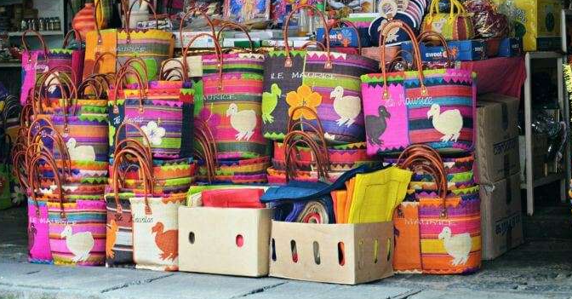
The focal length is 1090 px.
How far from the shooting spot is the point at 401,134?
5.61 metres

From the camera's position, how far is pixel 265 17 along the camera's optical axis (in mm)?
7487

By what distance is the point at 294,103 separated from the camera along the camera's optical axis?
5929mm

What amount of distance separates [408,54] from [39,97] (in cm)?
215

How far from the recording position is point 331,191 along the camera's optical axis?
211 inches

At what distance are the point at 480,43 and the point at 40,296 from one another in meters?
2.90

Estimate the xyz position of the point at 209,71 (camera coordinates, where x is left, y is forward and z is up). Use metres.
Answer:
(0.45, 6.38, 0.46)

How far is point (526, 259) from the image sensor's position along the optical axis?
603cm

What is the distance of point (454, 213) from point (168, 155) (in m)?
1.58

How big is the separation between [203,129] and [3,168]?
303cm

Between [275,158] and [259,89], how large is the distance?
44cm

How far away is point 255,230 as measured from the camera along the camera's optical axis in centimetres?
553

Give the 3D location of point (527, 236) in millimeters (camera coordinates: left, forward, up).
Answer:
(-1527, 6870, -549)

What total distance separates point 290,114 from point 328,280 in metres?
1.03

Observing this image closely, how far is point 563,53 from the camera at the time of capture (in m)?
7.94

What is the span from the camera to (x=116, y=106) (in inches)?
238

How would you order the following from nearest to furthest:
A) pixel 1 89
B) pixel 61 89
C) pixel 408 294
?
pixel 408 294, pixel 61 89, pixel 1 89

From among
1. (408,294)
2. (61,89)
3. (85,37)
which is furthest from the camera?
(85,37)

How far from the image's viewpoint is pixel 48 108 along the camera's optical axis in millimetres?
6252

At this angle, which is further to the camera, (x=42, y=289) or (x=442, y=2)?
(x=442, y=2)

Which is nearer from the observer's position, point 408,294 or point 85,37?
point 408,294

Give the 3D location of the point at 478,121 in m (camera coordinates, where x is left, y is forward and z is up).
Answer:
(-1.06, 5.99, 0.16)

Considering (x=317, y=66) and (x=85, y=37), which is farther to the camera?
(x=85, y=37)
